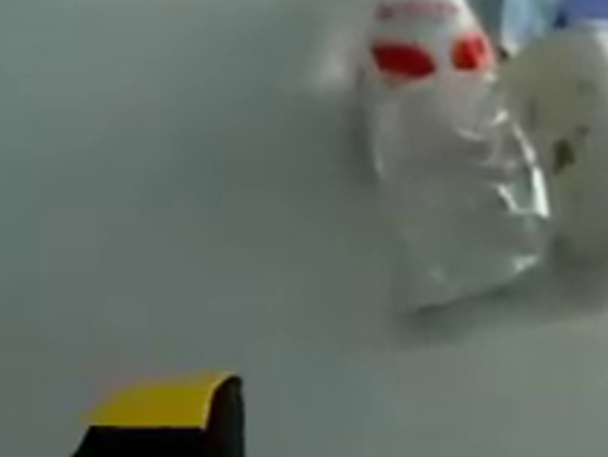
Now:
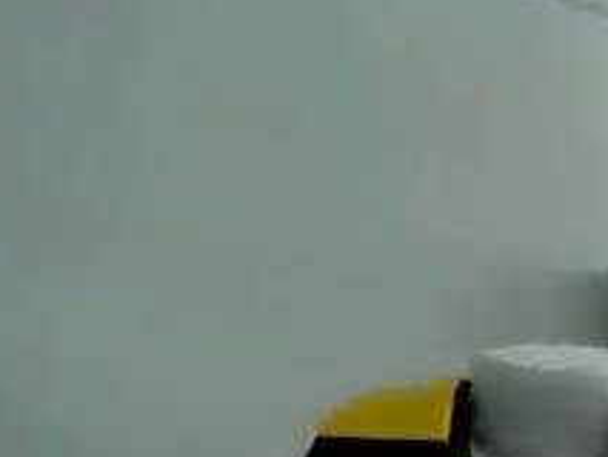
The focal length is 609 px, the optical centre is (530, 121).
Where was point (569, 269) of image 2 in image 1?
out of view
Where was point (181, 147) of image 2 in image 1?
out of view
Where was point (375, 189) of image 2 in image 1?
out of view
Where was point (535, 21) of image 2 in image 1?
out of view
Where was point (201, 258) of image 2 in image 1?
out of view
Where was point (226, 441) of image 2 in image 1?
[210, 64]
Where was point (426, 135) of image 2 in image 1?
out of view
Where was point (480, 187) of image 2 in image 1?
out of view
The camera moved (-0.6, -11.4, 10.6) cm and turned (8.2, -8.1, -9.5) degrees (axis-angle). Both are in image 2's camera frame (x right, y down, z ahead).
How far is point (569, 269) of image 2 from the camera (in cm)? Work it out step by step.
Same point in image 1: out of view, so can't triangulate
Estimated depth ~ 27.0 cm
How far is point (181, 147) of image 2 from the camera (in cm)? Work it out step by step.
Same point in image 1: out of view, so can't triangulate
Estimated depth ~ 22.6 cm
